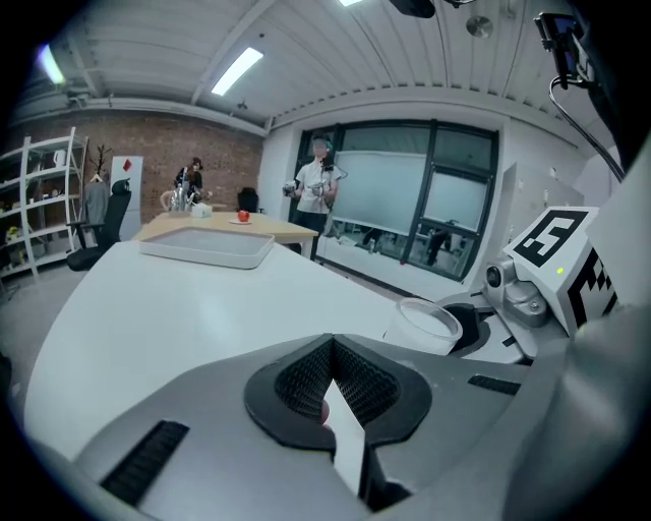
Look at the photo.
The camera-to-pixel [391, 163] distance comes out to 6.8 feet.
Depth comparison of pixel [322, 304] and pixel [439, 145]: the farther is pixel [439, 145].
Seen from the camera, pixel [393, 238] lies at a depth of 7.5 feet.
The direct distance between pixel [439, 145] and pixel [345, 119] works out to 5.3 feet.
